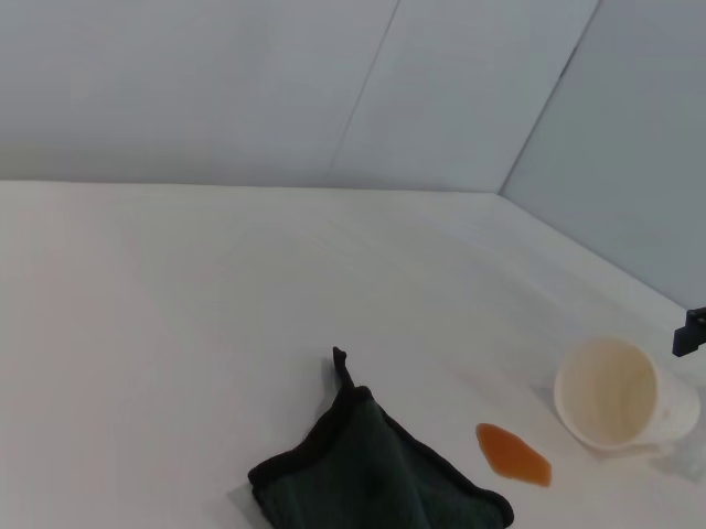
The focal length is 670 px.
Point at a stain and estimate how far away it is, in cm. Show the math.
Position in the image: (513, 454)
Endpoints: (476, 437), (549, 479)
Apparent size = sqrt((549 - 476)^2 + (479 - 437)^2) = 84 px
Real size: about 4.7 cm
Depth = focal length * real size / apparent size = 670 * 4.7 / 84 = 37.5 cm
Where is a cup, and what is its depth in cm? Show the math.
Position in the image: (618, 395)
Endpoints: (589, 447), (653, 360)
Apparent size = sqrt((653 - 589)^2 + (447 - 360)^2) = 108 px
Real size: about 7.1 cm
Depth = focal length * real size / apparent size = 670 * 7.1 / 108 = 44.0 cm
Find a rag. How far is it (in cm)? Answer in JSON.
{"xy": [370, 475], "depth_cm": 30.0}
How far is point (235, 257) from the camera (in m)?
0.455
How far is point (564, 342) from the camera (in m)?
0.583
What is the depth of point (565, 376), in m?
0.455
